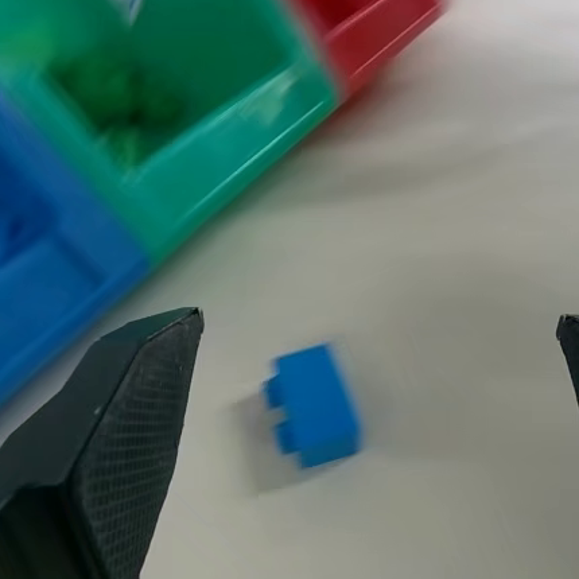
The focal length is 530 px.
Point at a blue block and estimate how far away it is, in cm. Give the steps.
Position in the image: (319, 430)
Edges: (294, 352), (327, 461)
Size in pixels = sqrt((327 - 294)**2 + (461 - 352)**2) = 114 px
Physical size ~ 3.5 cm
Depth = focal length * physical size / size in pixels = 530 * 3.5 / 114 = 16.3 cm
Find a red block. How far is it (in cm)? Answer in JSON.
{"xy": [364, 18], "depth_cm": 26.0}
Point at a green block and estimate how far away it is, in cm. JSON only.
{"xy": [173, 105], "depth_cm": 27.4}
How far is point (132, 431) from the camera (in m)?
0.069
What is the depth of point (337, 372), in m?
0.166
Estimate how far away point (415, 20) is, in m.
0.288
